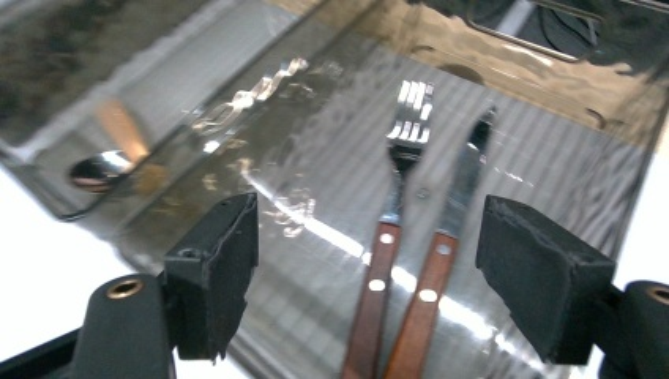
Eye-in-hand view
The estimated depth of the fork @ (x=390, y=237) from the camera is 20.2 centimeters.
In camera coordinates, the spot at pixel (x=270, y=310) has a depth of 18.7 centimeters.
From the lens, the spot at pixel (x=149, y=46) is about 28.1 centimeters away.
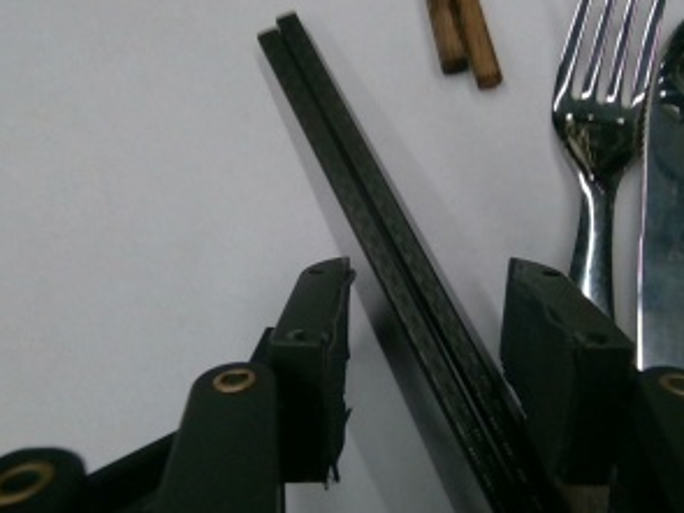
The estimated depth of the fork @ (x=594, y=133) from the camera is 12.0 centimeters.
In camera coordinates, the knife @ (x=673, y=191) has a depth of 11.1 centimeters.
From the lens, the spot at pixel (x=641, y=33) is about 13.1 centimeters away.
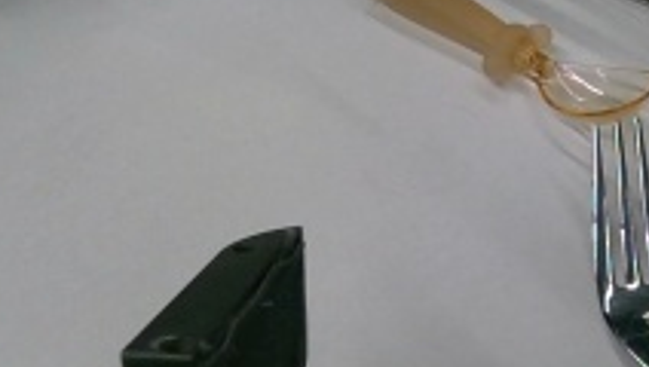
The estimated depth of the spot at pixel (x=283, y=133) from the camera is 22.3 centimeters.
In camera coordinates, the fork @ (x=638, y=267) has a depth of 14.9 centimeters.
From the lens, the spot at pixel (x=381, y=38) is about 24.4 centimeters away.
